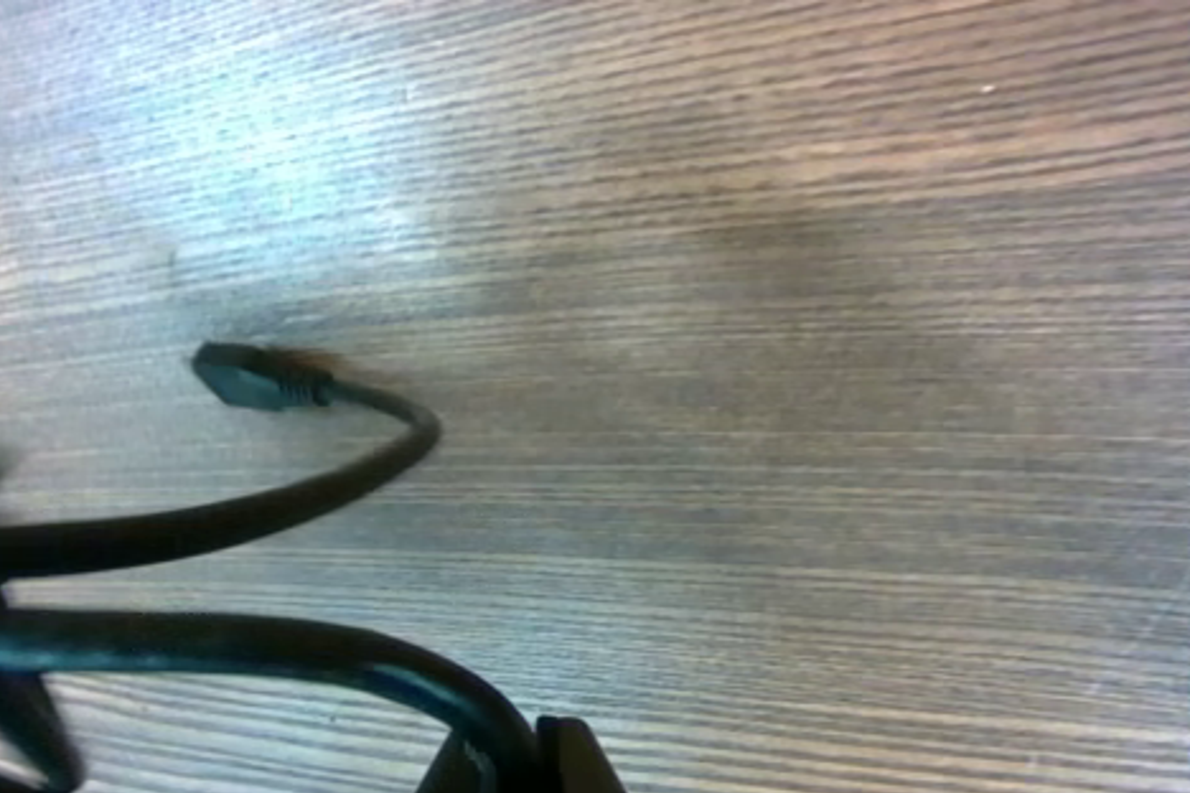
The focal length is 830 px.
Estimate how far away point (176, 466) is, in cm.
26.2
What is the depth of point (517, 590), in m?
0.23
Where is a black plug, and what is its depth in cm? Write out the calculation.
Position in the image: (263, 379)
Edges: (257, 409), (264, 348)
Size in pixels = √((264 − 257)² + (409 − 348)²) = 61 px
Actual size ≈ 1.8 cm
Distance = focal length × actual size / size in pixels = 830 × 1.8 / 61 = 24.5 cm
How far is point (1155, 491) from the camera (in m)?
0.17
